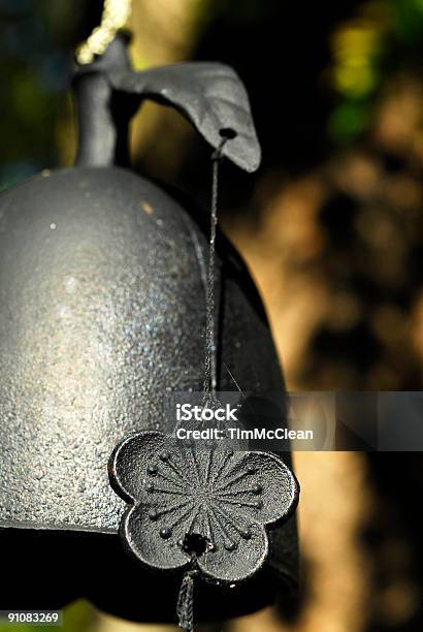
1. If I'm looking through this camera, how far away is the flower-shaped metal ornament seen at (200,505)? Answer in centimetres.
Approximately 40.7 centimetres.
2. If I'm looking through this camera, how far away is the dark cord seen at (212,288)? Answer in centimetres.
Approximately 45.3 centimetres.
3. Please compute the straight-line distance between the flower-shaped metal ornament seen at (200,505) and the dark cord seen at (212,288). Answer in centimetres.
approx 6.8 centimetres
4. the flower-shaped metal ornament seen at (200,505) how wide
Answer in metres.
Something like 0.039 metres.
